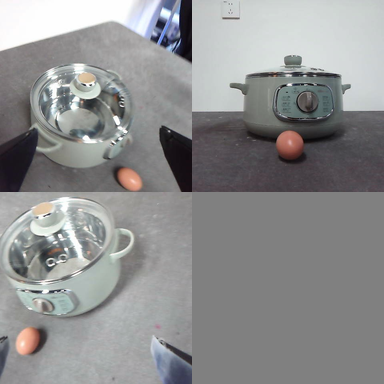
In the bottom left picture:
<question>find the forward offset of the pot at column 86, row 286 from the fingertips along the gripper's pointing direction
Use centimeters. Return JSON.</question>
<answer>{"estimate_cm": 24.1}</answer>
